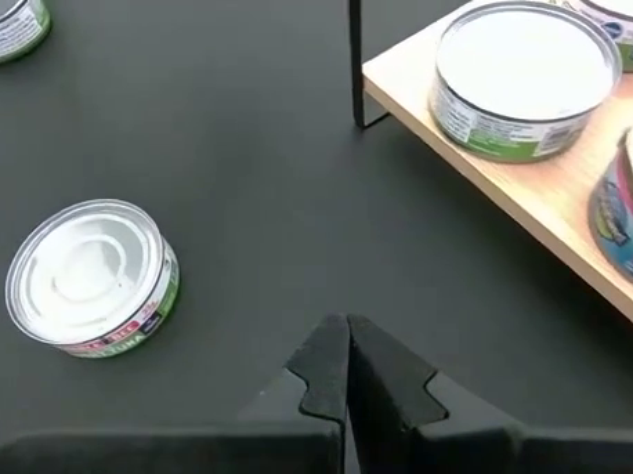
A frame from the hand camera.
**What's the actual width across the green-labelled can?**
~8.3cm.

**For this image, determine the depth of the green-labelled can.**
~23.5cm.

